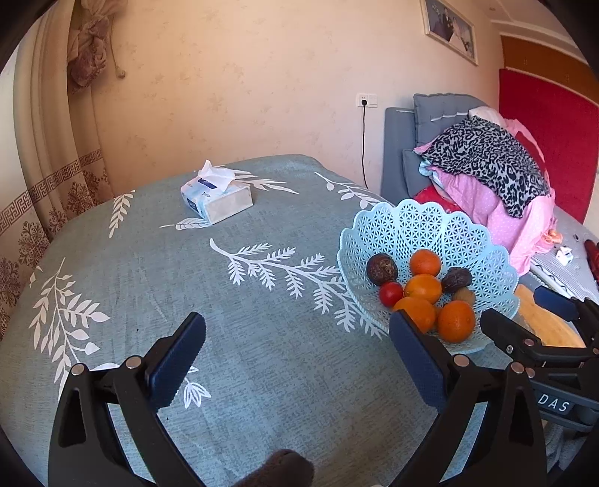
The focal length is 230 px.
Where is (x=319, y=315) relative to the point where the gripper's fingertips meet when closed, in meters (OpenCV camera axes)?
(0.024, 0.036, 0.099)

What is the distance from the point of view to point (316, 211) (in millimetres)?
392

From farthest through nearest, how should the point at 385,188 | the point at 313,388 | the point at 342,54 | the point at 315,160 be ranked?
the point at 385,188 > the point at 342,54 > the point at 315,160 > the point at 313,388

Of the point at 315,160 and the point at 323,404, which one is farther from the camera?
the point at 315,160

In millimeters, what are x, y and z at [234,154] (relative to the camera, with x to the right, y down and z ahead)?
(-322, -482, 1094)

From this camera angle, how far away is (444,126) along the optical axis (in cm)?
120.8

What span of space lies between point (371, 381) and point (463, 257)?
20.4 cm

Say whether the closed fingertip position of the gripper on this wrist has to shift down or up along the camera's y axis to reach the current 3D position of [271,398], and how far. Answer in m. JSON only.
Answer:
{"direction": "down", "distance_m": 0.090}

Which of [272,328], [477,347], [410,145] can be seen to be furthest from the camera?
[410,145]

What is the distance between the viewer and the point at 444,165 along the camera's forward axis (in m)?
1.134

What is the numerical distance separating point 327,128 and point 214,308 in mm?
1283

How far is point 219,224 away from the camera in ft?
1.214

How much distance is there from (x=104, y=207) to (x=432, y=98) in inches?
71.19

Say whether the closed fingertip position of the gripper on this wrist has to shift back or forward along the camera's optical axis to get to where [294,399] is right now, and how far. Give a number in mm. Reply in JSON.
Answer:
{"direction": "forward", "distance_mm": 29}

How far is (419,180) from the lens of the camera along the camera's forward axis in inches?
51.72

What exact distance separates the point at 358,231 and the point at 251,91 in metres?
1.070

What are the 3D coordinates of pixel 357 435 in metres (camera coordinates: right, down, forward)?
(0.046, 0.143, 0.128)

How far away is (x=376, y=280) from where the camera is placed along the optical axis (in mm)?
241

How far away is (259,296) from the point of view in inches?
9.99

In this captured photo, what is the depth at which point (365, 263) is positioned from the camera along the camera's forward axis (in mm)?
261

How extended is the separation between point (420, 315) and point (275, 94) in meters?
1.213

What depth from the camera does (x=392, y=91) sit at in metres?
1.239

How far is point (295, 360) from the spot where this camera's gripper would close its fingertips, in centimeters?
9.0

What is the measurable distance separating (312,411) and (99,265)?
0.396 m

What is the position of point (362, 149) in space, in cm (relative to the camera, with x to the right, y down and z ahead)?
(43.8, -65.4, 139.7)

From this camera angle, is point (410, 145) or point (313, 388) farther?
point (410, 145)

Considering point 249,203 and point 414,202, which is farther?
point 249,203
